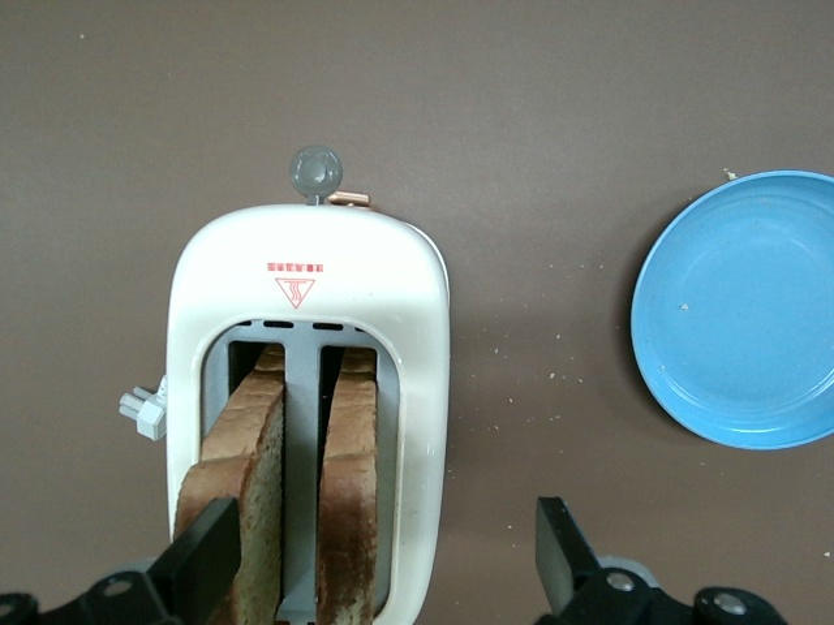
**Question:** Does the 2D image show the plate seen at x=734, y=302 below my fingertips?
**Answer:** No.

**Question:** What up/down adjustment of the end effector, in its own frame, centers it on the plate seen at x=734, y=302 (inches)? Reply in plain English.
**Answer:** The gripper's vertical error to the plate seen at x=734, y=302, expressed in its own frame, is 2.2 inches up.

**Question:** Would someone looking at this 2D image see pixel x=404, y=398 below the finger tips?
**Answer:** No.

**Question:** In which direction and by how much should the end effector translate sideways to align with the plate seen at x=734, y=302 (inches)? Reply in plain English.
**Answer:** The left/right displacement of the plate seen at x=734, y=302 relative to the tool tip is 9.4 inches to the right.

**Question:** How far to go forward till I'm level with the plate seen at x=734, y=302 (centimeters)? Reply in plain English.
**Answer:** The remaining forward travel before the fingers are even with the plate seen at x=734, y=302 is 21.0 centimeters.

